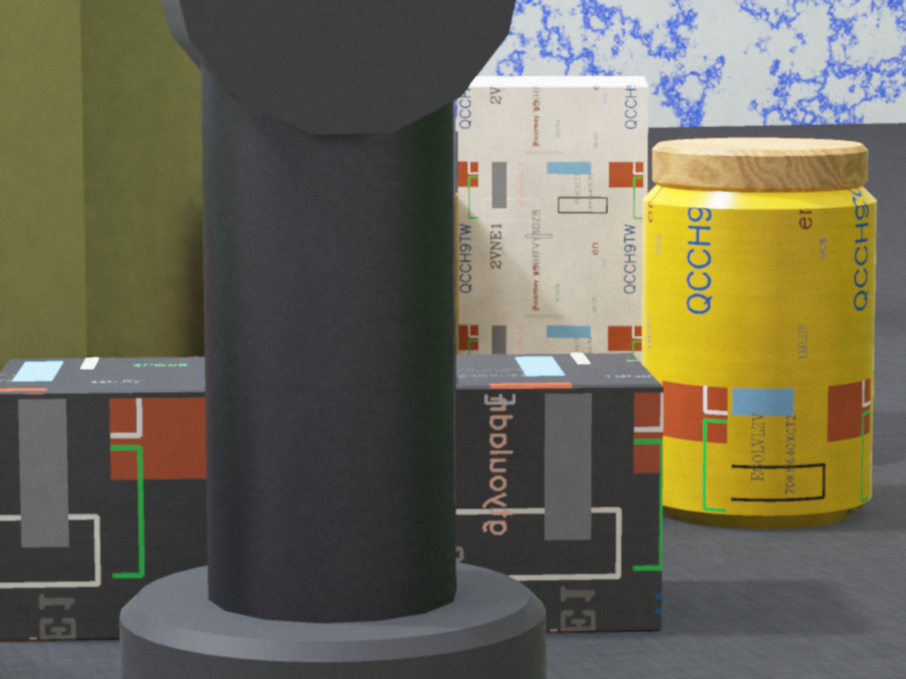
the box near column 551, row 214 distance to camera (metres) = 1.074
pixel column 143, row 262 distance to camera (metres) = 0.966
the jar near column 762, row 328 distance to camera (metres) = 0.937
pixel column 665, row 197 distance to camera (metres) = 0.955
